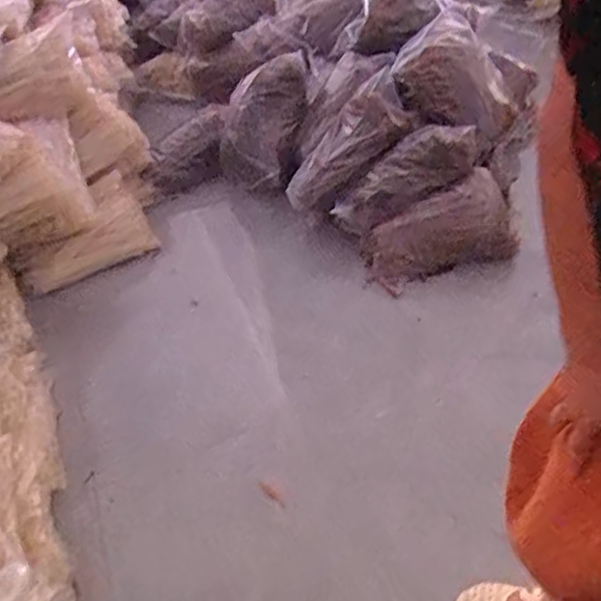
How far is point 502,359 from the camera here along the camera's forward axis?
1.409 metres

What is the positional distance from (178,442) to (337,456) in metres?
0.373

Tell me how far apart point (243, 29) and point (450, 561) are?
1.885m

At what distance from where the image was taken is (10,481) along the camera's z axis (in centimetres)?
109.1

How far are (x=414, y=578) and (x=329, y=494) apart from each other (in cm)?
22.8

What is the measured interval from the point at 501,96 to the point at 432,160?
30.4 cm

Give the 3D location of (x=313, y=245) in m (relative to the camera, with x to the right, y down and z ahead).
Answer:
(0.036, -0.149, 1.680)

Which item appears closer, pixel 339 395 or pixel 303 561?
pixel 303 561

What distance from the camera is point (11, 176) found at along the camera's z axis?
1508mm

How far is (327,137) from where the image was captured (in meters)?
1.703

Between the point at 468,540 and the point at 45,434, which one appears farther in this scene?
the point at 45,434

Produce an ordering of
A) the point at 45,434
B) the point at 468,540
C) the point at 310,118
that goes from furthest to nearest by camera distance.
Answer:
the point at 310,118 > the point at 45,434 > the point at 468,540

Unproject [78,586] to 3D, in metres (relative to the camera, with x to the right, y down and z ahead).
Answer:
(-0.400, 0.517, 1.111)

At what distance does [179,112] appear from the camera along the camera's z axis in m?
2.077

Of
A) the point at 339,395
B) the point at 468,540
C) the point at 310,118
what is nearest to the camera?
the point at 468,540

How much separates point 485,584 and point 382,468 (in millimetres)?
301

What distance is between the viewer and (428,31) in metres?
1.783

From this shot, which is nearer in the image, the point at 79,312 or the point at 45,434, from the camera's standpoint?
the point at 45,434

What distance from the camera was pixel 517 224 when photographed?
1.650 meters

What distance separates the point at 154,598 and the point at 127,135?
131.0 centimetres

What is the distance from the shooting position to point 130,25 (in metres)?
2.284

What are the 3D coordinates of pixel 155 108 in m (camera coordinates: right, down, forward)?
(-0.505, -0.666, 2.137)

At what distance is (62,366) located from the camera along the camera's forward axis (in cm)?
145.9
